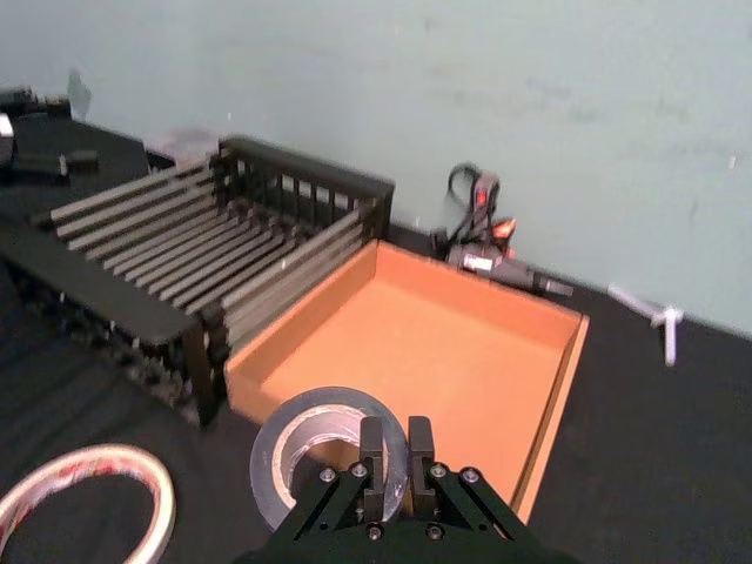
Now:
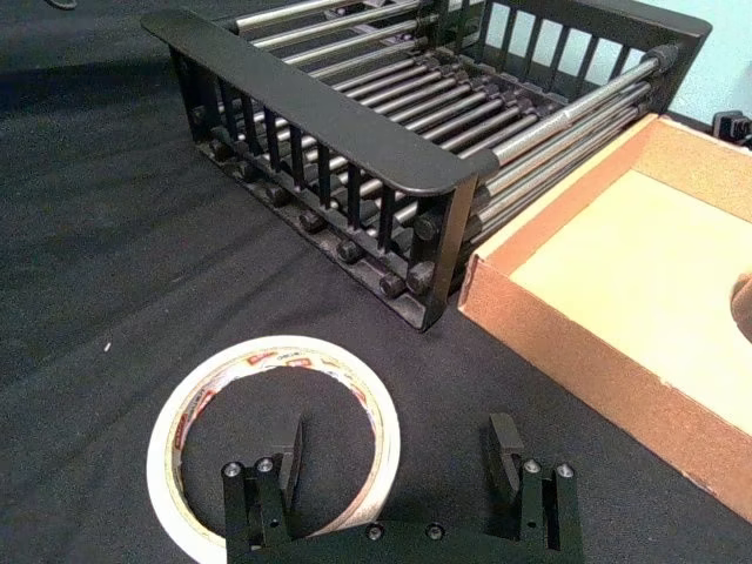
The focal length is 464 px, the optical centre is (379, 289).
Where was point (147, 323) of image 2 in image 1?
out of view
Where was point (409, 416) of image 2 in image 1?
[185, 488]
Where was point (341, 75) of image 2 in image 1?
[155, 231]
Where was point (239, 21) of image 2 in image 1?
[54, 215]
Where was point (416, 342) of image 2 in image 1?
[197, 433]
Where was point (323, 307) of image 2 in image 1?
[127, 421]
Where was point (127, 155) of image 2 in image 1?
out of view
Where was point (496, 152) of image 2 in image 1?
[224, 301]
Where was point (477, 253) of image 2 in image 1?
[226, 368]
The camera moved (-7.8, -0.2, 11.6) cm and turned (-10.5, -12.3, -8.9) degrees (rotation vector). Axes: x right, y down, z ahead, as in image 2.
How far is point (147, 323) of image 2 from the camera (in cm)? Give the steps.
Match in image 1: out of view, so can't triangulate
Depth ≈ 21.8 cm
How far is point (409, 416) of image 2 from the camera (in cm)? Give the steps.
Match in image 1: (185, 488)
Lens distortion: small
Corrected for the turn = (185, 488) rotated by (10.5, 12.3, 8.9) degrees = (282, 364)
Parallax in x = 282 - 409 = -127 px
Pixels from centre = 282 - 379 = -97 px
Depth = (focal length * move right - pixels from centre * move ahead) / parallax = (464 * (-7.8) - (-97) * 11.6) / (-127) = (-3619.2 - (-1125.2)) / (-127) = -2494 / (-127) = 19.6 cm
